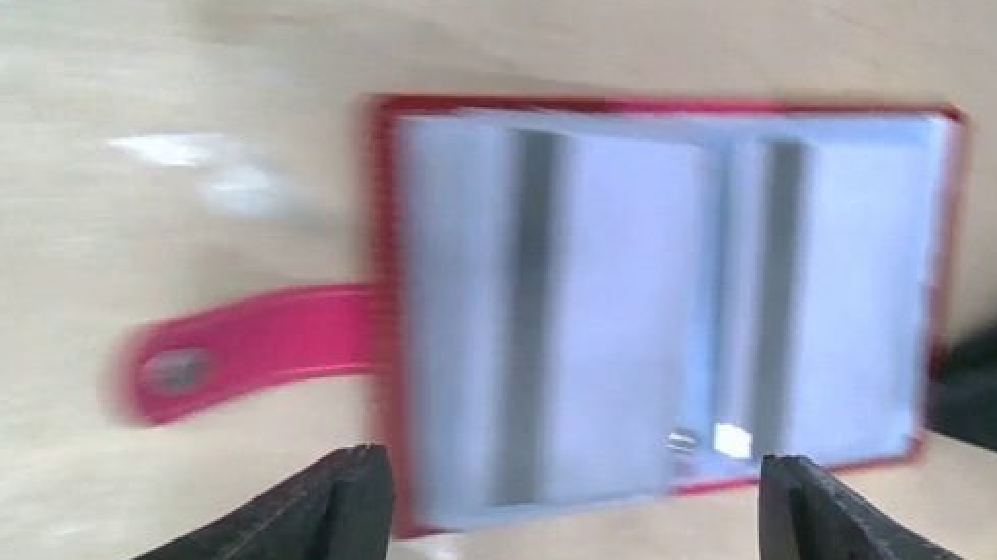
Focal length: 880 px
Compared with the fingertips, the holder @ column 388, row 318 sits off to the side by 45 mm left.
